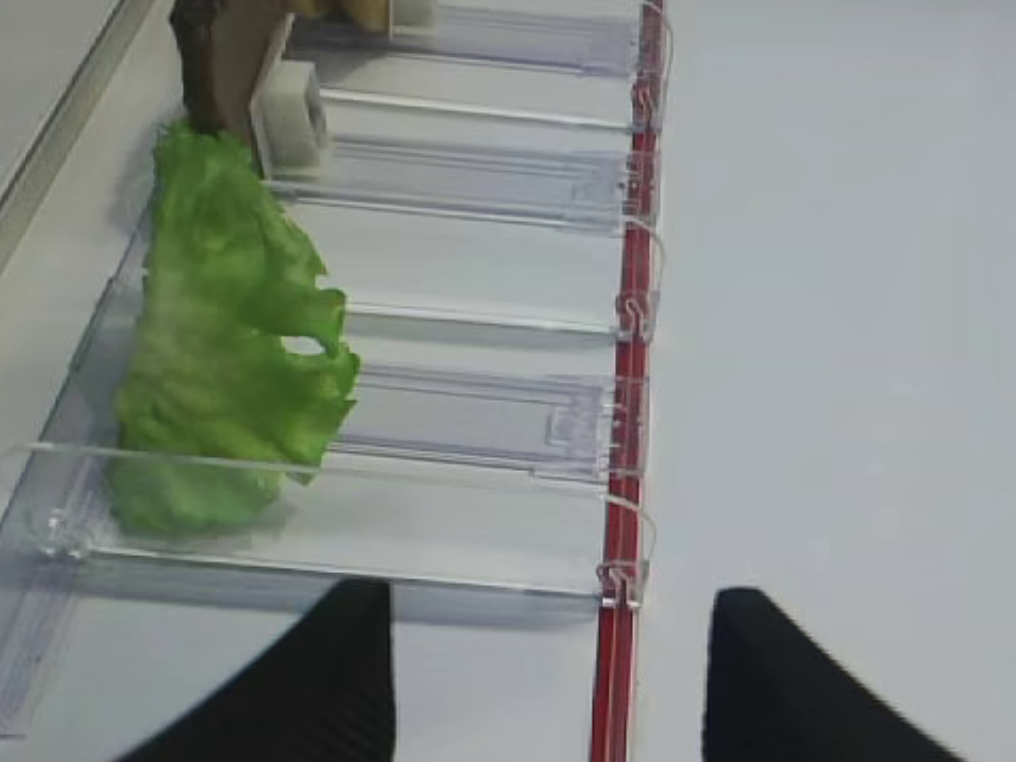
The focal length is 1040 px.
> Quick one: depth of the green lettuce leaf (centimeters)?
28.7cm
